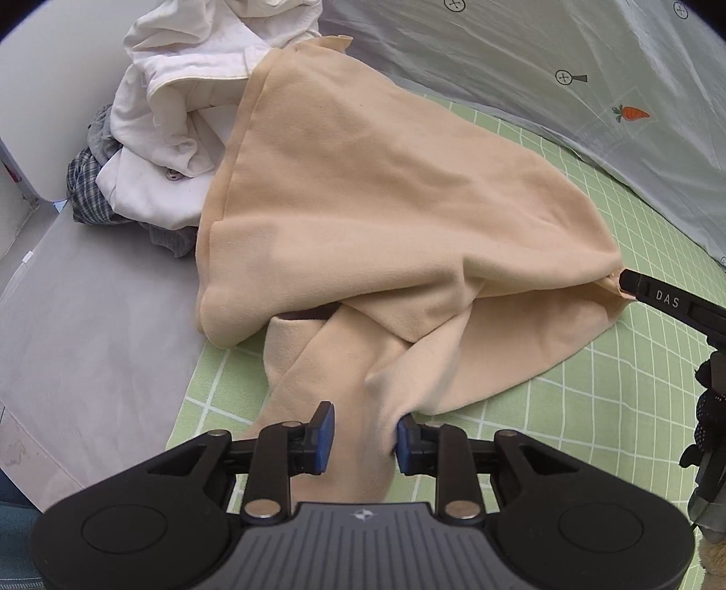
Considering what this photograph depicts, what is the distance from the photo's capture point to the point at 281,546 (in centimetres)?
5.0

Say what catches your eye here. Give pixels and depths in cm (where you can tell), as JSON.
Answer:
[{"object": "green checked sheet", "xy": [612, 430], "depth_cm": 25.6}, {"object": "tan garment", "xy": [386, 218]}]

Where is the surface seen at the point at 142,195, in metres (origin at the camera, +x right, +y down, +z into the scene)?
(-0.172, -0.107, 0.212)

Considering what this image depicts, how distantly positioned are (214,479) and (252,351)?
174 mm

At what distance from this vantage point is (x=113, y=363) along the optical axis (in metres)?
0.23

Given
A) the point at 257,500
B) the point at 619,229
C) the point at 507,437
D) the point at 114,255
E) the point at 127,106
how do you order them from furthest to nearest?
the point at 619,229 → the point at 114,255 → the point at 127,106 → the point at 507,437 → the point at 257,500

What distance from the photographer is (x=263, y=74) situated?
0.16 m

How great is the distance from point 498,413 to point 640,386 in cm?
21.0

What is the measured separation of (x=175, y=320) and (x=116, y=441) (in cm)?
11.3

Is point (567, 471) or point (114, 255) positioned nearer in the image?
point (567, 471)

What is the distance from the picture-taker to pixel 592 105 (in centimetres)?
34.2

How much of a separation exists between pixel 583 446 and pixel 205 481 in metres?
0.30

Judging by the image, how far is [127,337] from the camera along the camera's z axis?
0.24 metres

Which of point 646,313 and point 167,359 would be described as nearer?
point 167,359

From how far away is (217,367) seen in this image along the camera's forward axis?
233mm

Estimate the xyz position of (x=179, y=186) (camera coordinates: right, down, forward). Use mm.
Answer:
(-141, -113, 220)

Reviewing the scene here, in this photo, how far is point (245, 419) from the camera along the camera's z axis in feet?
0.73

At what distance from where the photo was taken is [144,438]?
214 mm
